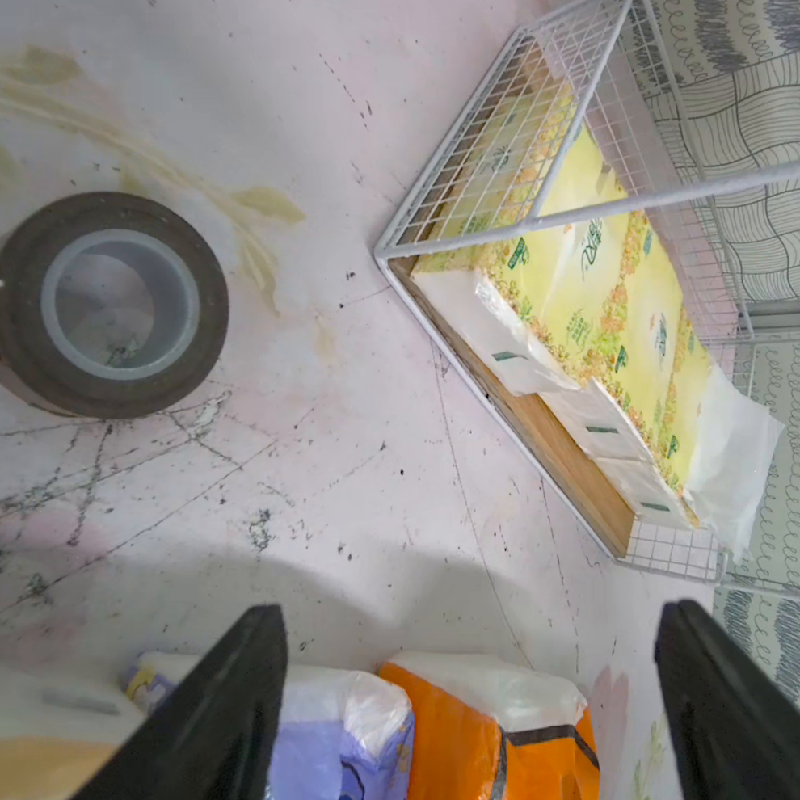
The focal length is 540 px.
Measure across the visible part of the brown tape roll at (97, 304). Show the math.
Physical size ~ 5.5 cm
Edge pixels: (98, 191), (98, 418)
Apparent size = 418 - 191 = 227 px
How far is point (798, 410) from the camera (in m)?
0.728
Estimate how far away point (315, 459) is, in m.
0.219
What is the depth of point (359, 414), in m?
0.237
